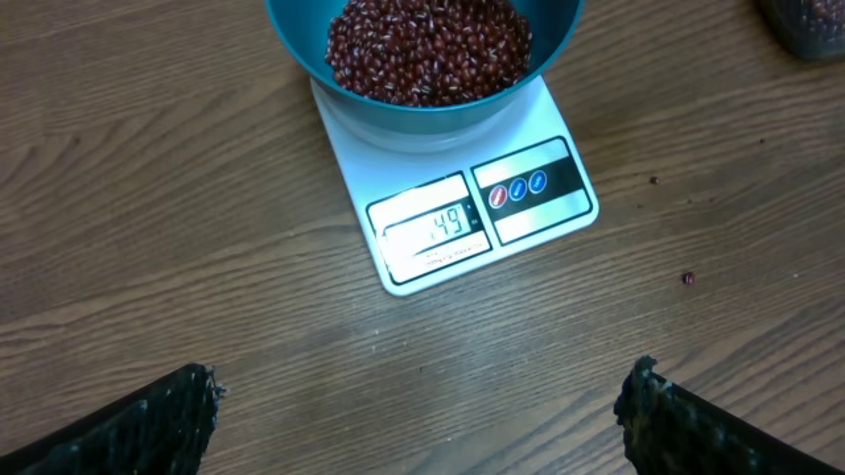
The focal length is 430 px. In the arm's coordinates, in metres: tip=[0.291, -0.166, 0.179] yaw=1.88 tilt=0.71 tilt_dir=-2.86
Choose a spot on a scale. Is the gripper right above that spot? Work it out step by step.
Scale: pixel (436, 251)
Where the gripper would land: (415, 364)
Offset right in the image ~ 0.013 m
Offset up in the image ~ 0.069 m
Image right, in the arm's axes = (cos(yaw), sin(yaw)) = (cos(1.88), sin(1.88)) = (-0.304, 0.953)
Image up, in the arm's axes = (-sin(yaw), cos(yaw)) = (-0.953, -0.304)
Move = offset right * image right + offset up * image up = 0.013 * (-0.304, 0.953) + 0.069 * (-0.953, -0.304) = (-0.070, -0.009) m
New position = tip + move = (0.291, -0.166) + (-0.070, -0.009) = (0.221, -0.175) m
Distance to move = sqrt((-0.070)**2 + (-0.009)**2) = 0.071 m
Lined up (within 0.02 m)? 0.071 >= 0.02, so no
